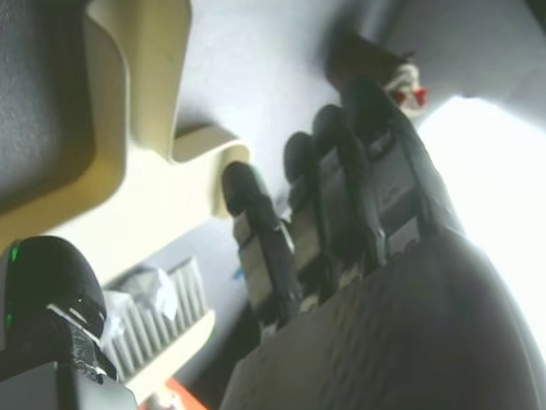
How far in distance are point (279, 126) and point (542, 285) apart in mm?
357

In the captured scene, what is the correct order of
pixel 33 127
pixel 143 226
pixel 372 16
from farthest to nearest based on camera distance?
1. pixel 372 16
2. pixel 143 226
3. pixel 33 127

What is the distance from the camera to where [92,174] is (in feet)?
0.551

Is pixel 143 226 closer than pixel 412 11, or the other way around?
pixel 143 226

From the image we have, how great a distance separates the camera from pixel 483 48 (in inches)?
12.19

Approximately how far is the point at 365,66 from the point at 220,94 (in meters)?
0.130

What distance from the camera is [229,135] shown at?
0.724ft

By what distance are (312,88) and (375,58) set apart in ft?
0.178

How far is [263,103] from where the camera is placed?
0.864ft

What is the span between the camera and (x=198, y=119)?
0.216 meters

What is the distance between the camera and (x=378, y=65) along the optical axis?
0.282 m

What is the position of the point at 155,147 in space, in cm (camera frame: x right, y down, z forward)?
(-5.4, -2.6, 17.8)

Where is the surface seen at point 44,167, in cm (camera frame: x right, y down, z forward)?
(-8.9, -1.4, 15.3)

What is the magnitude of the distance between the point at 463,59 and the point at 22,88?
33.2cm

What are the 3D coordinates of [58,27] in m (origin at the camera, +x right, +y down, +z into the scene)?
(-0.068, -0.056, 0.128)

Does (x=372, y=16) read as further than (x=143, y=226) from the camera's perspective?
Yes

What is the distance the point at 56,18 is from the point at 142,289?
0.575ft

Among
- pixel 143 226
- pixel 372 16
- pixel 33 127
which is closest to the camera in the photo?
pixel 33 127

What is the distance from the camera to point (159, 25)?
142 millimetres

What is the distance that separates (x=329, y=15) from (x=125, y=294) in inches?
9.13

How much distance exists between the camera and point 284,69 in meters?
0.256

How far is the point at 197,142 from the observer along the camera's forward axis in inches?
8.16

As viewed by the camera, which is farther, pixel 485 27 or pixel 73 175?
pixel 485 27
